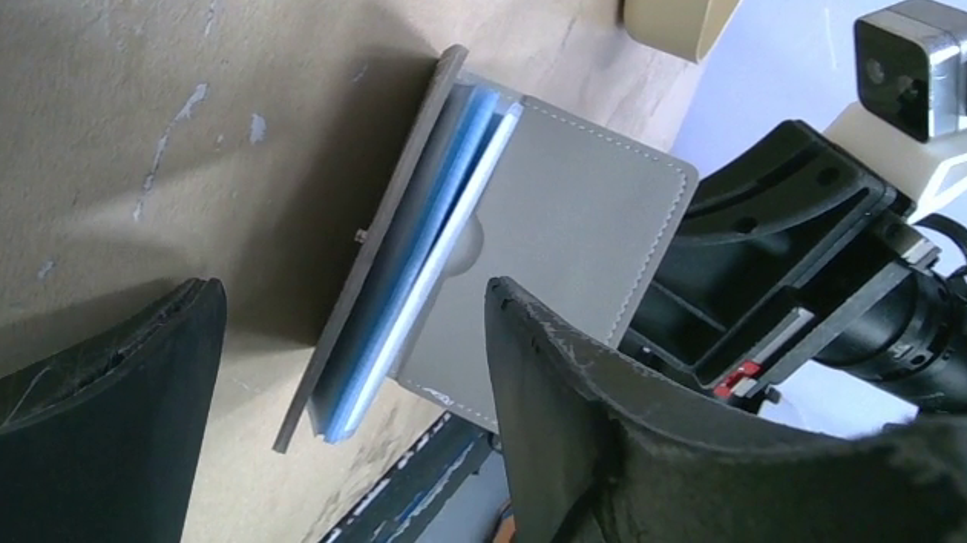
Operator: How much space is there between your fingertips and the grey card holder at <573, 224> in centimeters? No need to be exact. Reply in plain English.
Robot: 7 centimeters.
